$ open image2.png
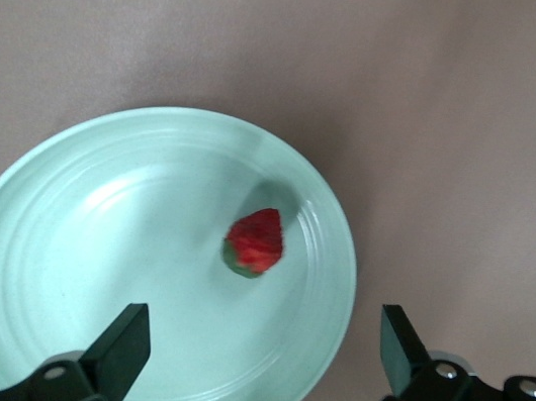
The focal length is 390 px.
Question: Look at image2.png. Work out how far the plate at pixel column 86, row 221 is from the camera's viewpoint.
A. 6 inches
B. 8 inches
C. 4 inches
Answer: B. 8 inches

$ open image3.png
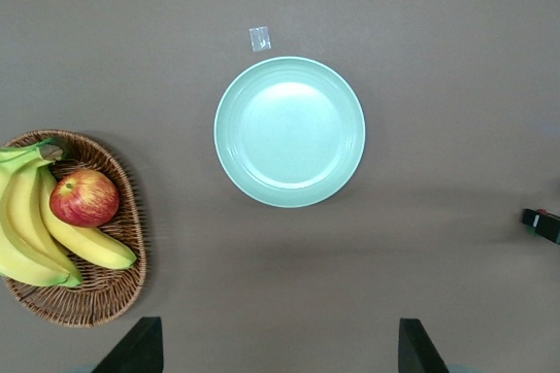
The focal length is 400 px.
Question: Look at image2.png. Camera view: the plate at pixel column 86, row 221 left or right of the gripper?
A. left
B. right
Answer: A. left

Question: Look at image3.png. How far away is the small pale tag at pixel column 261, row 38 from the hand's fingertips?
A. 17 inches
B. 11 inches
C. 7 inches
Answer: A. 17 inches

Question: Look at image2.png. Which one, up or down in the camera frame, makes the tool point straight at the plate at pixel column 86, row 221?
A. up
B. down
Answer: A. up

